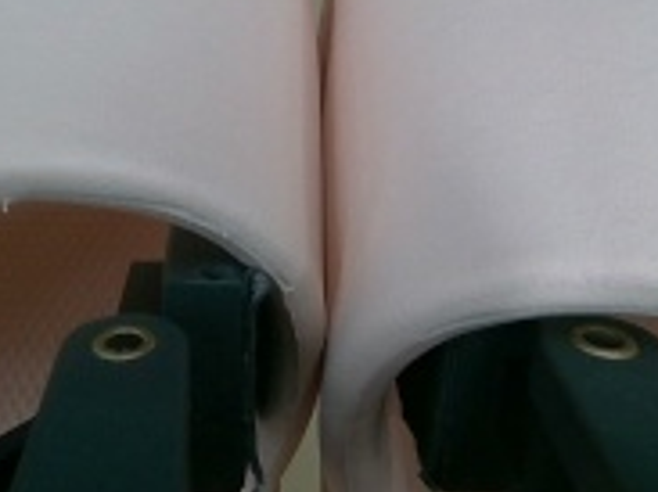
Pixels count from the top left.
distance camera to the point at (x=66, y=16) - 3 in.
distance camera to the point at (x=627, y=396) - 3 in.
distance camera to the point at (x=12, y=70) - 3 in.
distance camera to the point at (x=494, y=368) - 3 in.
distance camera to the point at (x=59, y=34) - 3 in.
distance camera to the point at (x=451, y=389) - 3 in.
